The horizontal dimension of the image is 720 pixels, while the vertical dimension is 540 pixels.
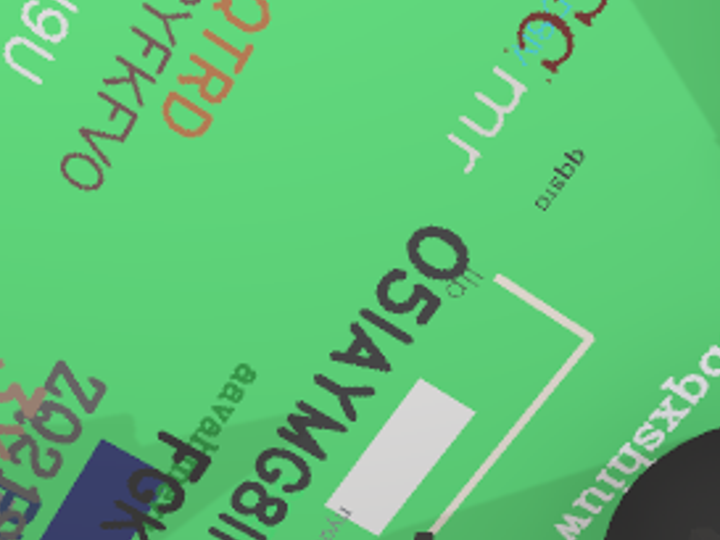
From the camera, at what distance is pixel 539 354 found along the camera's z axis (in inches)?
8.27

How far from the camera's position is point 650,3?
186mm

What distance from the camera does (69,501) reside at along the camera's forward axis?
22.7 centimetres

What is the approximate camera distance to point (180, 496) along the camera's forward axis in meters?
0.226

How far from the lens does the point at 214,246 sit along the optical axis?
205 mm

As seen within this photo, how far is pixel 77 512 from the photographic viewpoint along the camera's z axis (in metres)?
0.228

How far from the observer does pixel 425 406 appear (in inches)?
8.48

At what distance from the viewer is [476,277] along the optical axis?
0.205 meters
